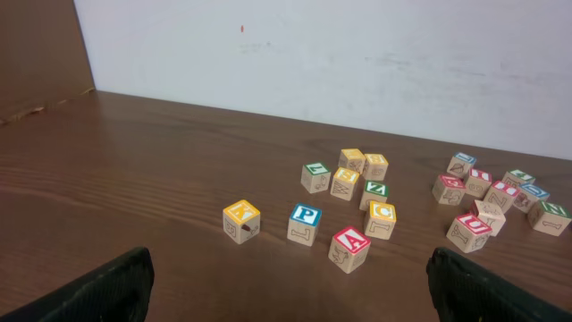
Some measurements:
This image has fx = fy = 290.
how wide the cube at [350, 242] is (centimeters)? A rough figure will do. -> 4 cm.
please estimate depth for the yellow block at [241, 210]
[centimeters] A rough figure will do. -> 32 cm.
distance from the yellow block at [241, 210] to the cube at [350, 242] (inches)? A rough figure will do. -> 5 in.
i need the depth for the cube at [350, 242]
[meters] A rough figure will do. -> 0.29 m.
